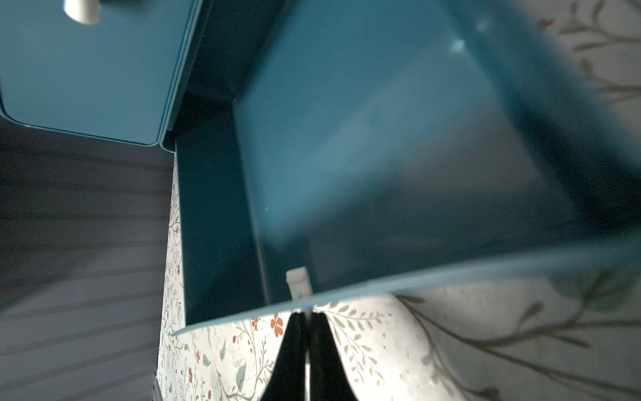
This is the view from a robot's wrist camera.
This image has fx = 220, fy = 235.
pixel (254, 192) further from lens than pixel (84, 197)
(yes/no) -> no
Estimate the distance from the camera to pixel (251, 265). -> 17.8 centimeters
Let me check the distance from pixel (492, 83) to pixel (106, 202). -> 66.1 centimeters
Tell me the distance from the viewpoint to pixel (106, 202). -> 49.1 centimeters
